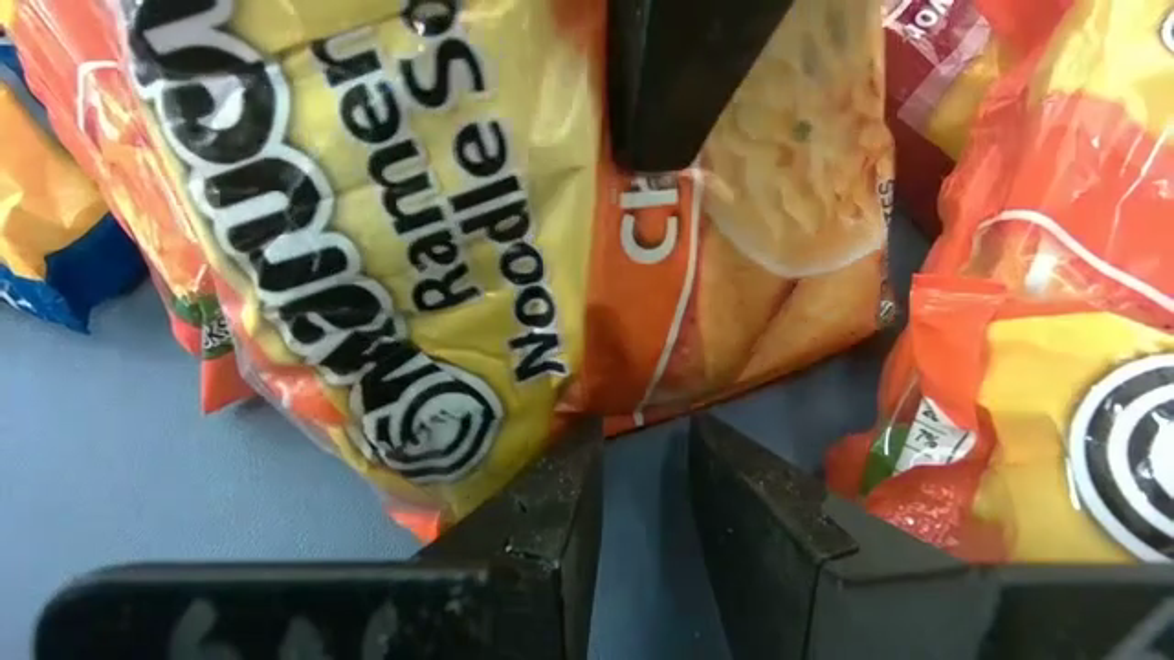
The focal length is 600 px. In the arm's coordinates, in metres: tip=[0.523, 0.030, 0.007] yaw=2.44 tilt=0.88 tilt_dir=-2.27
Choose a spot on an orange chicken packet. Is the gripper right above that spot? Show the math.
Orange chicken packet: at (549, 219)
Where the gripper would land: (647, 439)
Gap right in the picture ≈ -0.015 m
Gap up in the picture ≈ 0.013 m
Picture right, in the arm's axes = (cos(yaw), sin(yaw)) = (cos(2.44), sin(2.44)) = (-0.764, 0.645)
Picture up, in the arm's axes = (-sin(yaw), cos(yaw)) = (-0.645, -0.764)
Move = gap right · picture right + gap up · picture up = -0.015 · (-0.764, 0.645) + 0.013 · (-0.645, -0.764) = (0.003, -0.020) m
New position = tip + move = (0.523, 0.030) + (0.003, -0.020) = (0.526, 0.010) m
Distance to move = √(0.003² + (-0.020)²) = 0.02022 m
Lined up (within 0.02 m)? 0.02022 ≥ 0.02, so no
